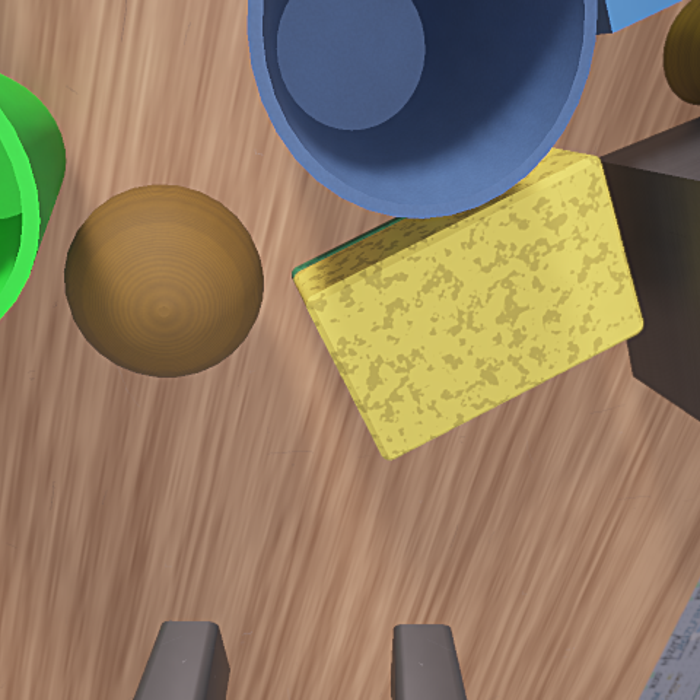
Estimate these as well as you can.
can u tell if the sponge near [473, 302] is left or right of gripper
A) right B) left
A

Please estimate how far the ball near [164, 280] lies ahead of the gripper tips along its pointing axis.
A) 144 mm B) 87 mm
B

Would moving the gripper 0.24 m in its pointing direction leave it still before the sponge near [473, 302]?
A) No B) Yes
A

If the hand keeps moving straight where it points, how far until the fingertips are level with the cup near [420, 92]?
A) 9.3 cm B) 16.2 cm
B

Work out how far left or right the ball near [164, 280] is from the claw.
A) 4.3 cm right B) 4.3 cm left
B

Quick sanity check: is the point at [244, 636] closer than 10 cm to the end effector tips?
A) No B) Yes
A

